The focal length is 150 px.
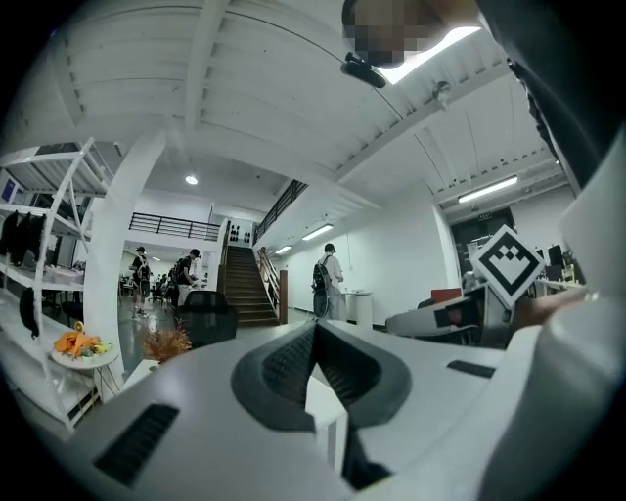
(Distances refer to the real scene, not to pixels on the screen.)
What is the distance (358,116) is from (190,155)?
18.703 ft

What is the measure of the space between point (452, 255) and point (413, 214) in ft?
4.333

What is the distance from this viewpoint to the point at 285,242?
5.373 meters

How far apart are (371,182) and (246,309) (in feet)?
12.145

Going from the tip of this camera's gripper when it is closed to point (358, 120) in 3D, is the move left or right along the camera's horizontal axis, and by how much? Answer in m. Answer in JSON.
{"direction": "right", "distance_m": 0.468}

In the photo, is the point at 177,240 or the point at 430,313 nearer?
the point at 430,313

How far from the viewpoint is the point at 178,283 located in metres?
2.428

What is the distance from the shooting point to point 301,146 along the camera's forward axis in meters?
1.647

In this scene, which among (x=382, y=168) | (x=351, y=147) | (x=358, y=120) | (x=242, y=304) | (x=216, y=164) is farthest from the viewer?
(x=216, y=164)

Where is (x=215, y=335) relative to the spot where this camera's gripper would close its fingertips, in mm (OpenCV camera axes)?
(-785, 610, 825)

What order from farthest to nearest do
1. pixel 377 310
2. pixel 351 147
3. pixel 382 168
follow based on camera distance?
pixel 377 310 → pixel 382 168 → pixel 351 147

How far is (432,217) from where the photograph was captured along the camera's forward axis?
2009 mm

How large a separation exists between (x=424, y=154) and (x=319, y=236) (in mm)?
3374

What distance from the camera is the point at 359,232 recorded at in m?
3.261

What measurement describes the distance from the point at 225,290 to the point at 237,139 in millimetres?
3401

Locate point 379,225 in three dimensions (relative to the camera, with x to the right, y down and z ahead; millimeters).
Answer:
(1303, -509, 2866)

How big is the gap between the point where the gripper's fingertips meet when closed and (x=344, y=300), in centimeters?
308.7

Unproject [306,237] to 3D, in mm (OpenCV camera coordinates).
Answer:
(-232, -355, 3975)

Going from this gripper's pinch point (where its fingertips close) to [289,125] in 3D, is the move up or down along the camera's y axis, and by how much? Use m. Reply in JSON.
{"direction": "up", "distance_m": 1.448}

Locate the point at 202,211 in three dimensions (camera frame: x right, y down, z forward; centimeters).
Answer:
(-511.4, -176.1, 569.1)

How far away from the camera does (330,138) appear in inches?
60.59

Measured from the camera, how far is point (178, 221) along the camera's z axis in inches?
194.26

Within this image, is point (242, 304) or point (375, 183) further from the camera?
point (242, 304)

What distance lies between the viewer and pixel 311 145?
1.637m

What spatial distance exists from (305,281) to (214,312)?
3925mm

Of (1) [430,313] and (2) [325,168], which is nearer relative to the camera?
(1) [430,313]

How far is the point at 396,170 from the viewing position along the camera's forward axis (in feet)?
6.650
